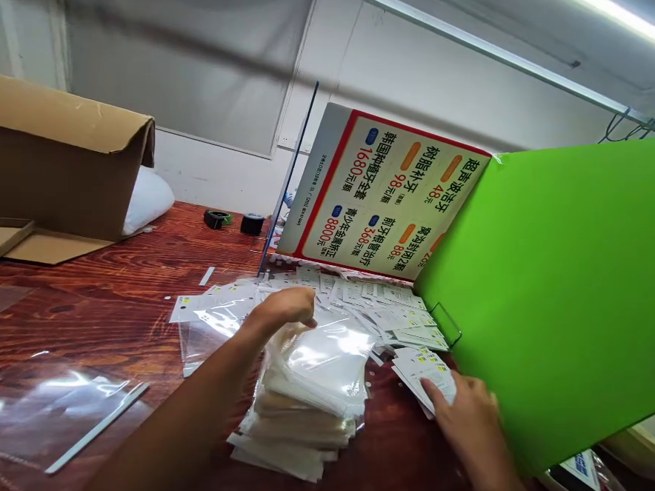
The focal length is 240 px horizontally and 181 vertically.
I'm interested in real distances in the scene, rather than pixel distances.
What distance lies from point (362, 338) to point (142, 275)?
0.552m

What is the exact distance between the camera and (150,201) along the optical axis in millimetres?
772

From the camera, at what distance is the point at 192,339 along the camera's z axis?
427 millimetres

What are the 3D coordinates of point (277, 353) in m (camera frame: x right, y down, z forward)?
(-0.071, 0.206, 0.341)

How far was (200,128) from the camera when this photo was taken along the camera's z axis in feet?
5.525

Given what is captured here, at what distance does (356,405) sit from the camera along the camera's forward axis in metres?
0.295

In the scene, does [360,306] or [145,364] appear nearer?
[145,364]

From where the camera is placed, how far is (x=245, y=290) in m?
0.597

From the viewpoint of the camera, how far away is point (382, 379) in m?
0.436

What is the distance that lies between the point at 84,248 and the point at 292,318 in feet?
2.143

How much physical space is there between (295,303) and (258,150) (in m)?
1.842

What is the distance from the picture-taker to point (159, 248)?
0.713 meters

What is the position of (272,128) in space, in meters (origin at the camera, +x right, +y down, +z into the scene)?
(-0.403, -1.139, 1.712)

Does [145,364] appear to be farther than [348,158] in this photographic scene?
No

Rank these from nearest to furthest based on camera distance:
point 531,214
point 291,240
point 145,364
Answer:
point 145,364
point 531,214
point 291,240

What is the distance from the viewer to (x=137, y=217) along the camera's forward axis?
2.324ft

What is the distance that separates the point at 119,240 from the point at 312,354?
0.726 m

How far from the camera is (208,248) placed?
792 mm

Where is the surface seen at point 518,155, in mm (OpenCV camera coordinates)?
(477, -299, 565)

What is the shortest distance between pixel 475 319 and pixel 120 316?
0.741 m

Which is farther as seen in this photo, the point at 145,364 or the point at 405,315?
the point at 405,315

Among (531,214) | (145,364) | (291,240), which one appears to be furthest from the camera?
(291,240)

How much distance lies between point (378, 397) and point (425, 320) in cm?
30.1
